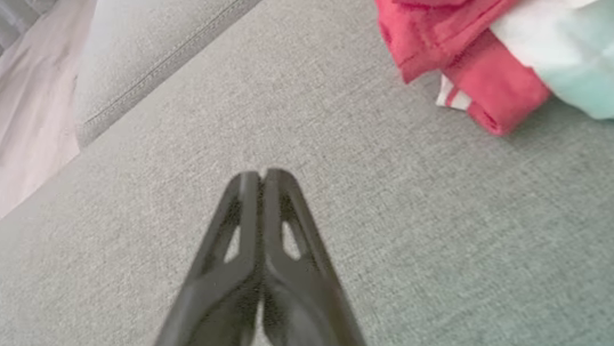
Query: How far does the spot at (555, 308) lie from the point of view of this shot in cm? Round it. Write numbers in words.
Result: fourteen centimetres
Query: What distance separates the spot at (176, 182) from the camera in cm? Round it. Write numbers in words.
Result: twenty-eight centimetres
Query: How much deeper does the spot at (167, 0) sit in the image than the spot at (362, 246) in cm? Round it. Write numbers in words.
Result: forty-two centimetres
Query: Is the spot at (608, 314) more than 10 centimetres from where the picture was taken?
Result: yes
Query: What's the difference between how far the spot at (51, 130) is and how far the spot at (249, 89) is from the camera in cm? Round it. Write numbers in words.
Result: one hundred fifty centimetres
